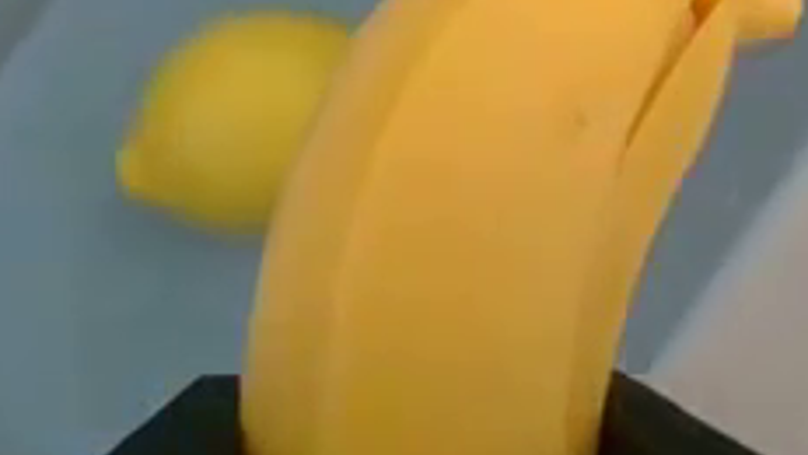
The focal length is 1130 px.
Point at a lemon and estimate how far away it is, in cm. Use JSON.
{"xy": [239, 82], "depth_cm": 19.9}
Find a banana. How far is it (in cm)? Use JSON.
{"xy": [512, 127], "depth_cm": 8.1}
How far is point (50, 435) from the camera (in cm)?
23.2
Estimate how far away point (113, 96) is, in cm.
23.7
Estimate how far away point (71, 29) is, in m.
0.238
